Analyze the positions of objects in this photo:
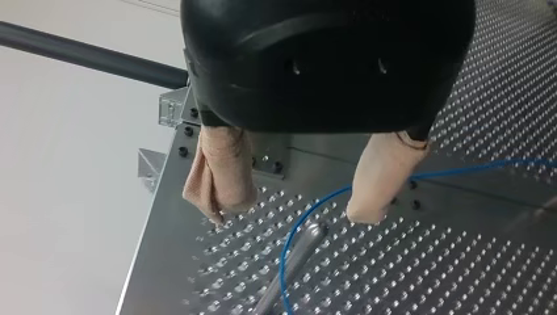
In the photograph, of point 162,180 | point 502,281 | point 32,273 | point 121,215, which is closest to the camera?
point 32,273

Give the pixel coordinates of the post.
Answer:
[298, 251]

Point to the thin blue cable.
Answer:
[293, 232]

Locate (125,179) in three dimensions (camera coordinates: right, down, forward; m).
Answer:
(-0.161, 0.010, 0.409)

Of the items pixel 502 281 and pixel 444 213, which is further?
pixel 444 213

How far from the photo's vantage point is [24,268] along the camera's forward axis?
1.040 ft

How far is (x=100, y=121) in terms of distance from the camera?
0.45m

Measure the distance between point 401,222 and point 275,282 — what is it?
0.702 feet

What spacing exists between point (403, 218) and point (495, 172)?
19.1cm

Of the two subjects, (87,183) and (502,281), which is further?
(502,281)

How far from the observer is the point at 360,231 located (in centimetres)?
42.7

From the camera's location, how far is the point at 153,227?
36.3 centimetres

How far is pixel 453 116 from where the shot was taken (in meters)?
0.61

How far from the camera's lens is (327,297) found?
37.1cm

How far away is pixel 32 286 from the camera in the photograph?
1.017 ft

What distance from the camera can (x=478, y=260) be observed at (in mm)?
452

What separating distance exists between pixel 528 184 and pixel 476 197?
0.350 ft

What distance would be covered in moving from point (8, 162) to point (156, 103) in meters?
0.18

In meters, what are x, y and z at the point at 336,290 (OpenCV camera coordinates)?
(0.051, 0.115, 0.379)
